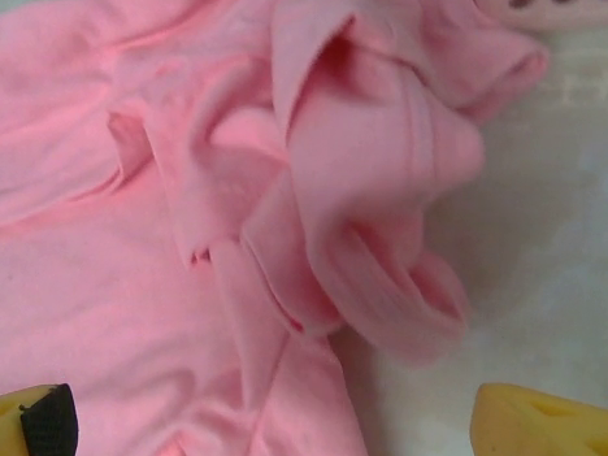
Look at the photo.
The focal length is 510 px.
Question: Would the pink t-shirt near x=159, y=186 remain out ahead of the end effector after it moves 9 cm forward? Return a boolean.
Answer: true

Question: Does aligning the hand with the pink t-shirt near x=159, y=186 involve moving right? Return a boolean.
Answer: false

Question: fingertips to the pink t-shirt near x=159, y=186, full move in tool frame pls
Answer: left by 5.6 cm, down by 2.5 cm and forward by 16.9 cm

